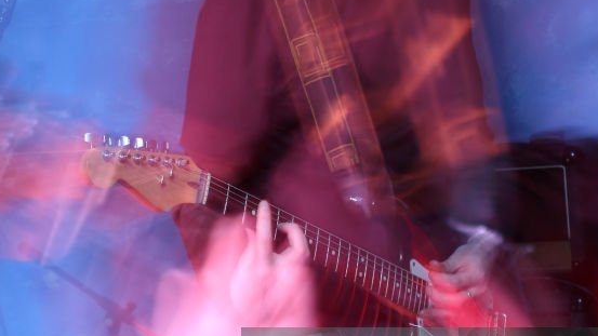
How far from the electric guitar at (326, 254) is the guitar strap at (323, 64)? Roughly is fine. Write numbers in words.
Thirty-two centimetres.
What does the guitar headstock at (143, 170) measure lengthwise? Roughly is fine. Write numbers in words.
Nineteen centimetres.
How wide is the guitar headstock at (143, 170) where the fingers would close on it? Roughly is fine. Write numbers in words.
Eight centimetres.
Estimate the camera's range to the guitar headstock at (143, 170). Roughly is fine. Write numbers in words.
One hundred fifty-three centimetres.
